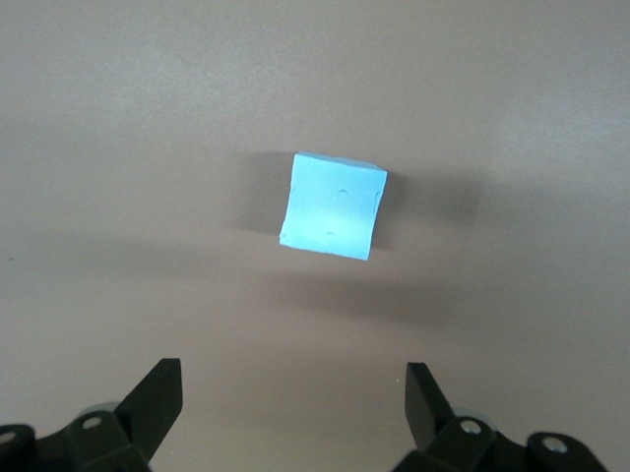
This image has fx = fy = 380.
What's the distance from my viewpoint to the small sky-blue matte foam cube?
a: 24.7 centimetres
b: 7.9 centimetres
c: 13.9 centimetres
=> a
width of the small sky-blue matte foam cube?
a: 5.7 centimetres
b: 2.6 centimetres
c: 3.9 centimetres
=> a
